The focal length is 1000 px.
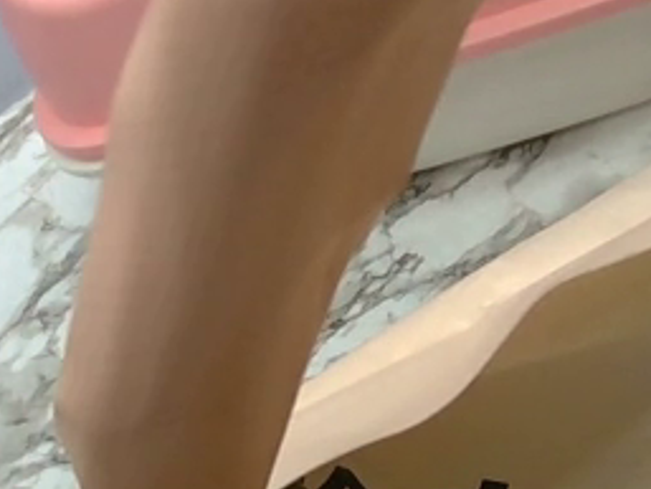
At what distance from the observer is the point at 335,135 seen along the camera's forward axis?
6.3 centimetres

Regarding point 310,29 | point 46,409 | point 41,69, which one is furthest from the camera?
point 46,409

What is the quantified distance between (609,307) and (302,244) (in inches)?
4.12

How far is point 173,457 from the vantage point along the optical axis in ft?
0.24

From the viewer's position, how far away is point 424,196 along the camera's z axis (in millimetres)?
464

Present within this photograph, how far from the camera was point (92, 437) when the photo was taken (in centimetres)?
7.1

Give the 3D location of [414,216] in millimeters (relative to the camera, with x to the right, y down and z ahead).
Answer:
(40, -12, 460)

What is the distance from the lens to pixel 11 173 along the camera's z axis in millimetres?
662

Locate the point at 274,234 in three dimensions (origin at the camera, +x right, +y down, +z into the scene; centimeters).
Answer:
(-0.3, -0.1, 6.5)

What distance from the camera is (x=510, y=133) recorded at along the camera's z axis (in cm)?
43.8

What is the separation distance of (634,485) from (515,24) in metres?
0.24

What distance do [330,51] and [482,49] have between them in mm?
325

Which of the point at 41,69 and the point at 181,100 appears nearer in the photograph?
the point at 181,100

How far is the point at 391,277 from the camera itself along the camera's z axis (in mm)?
445

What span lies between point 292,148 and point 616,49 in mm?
351

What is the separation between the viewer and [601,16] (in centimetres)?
35.6

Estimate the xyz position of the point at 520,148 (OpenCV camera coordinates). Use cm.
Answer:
(8.7, -4.3, 45.2)

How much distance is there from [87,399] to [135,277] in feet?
0.04

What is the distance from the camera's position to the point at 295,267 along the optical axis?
0.223ft

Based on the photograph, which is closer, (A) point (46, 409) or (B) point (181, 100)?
(B) point (181, 100)

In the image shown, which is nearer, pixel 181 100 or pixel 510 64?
pixel 181 100

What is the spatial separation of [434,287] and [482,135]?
70mm

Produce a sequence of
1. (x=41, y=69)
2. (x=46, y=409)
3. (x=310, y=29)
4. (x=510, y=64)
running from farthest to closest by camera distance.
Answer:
(x=46, y=409)
(x=41, y=69)
(x=510, y=64)
(x=310, y=29)
